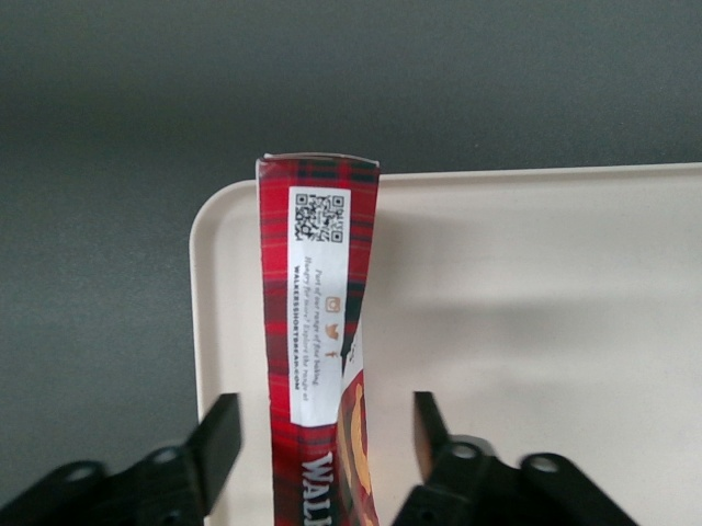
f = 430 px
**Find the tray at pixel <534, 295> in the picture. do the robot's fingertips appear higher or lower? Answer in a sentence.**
In the picture, the robot's fingertips appear lower than the tray at pixel <534, 295>.

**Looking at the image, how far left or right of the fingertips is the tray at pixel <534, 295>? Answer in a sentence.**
Taken left-right from the claw, the tray at pixel <534, 295> is located 0.118 meters right.

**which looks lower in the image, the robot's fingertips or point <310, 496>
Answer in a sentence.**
Point <310, 496> is lower in the image.

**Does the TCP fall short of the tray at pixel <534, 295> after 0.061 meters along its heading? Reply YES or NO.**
YES

